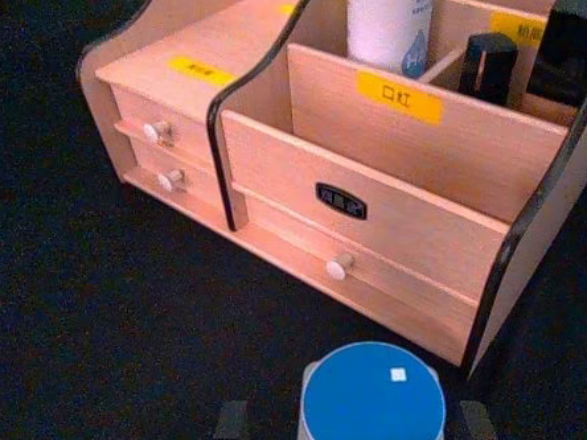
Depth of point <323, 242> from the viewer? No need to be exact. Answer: roughly 29 centimetres
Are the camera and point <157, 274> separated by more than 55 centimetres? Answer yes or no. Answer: no
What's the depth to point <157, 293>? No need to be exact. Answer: roughly 31 centimetres
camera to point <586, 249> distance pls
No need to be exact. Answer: roughly 30 centimetres
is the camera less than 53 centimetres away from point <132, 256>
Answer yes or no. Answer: yes
